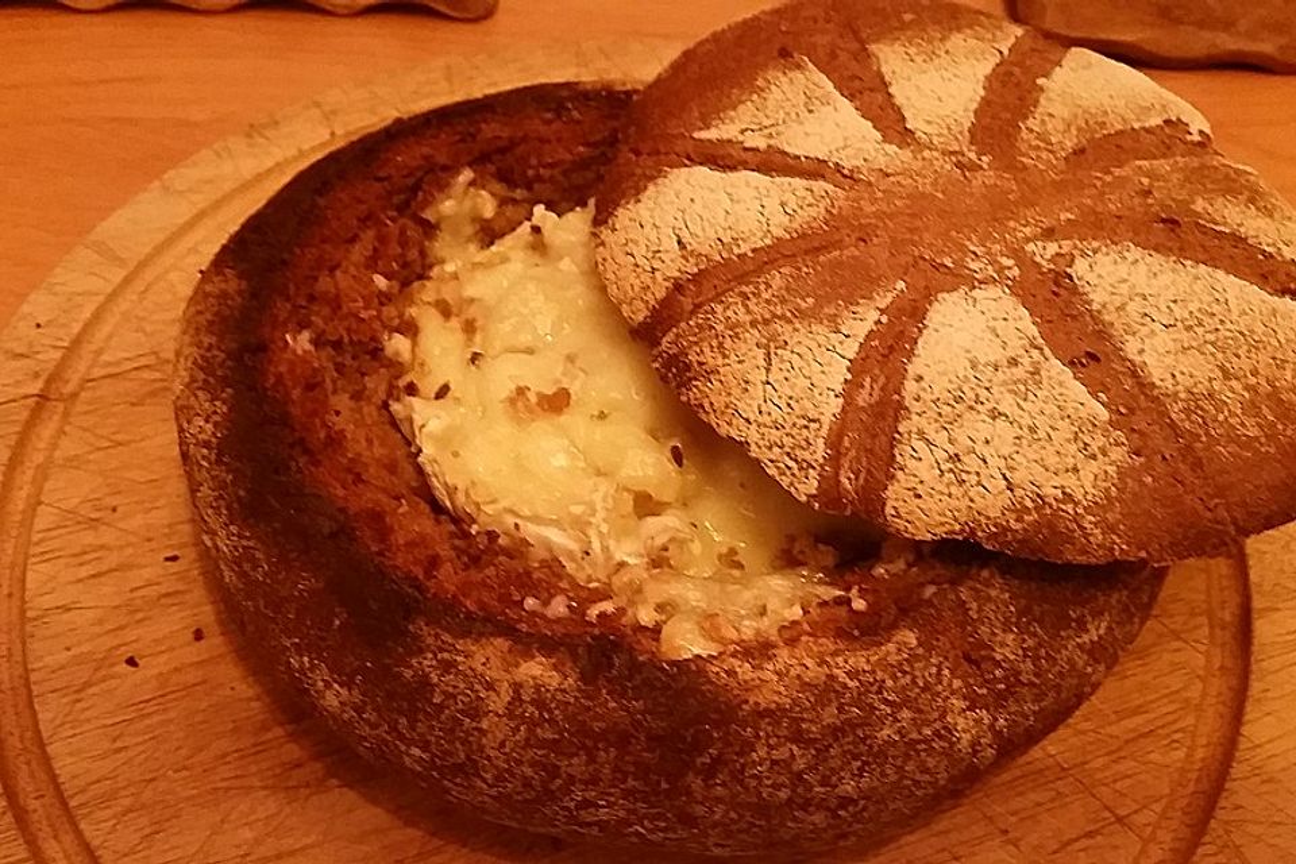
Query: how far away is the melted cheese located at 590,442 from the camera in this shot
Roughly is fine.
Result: Around 0.44m.
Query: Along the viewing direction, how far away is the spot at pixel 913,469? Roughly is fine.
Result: 0.40m.
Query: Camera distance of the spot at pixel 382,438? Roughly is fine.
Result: Its depth is about 0.45m.
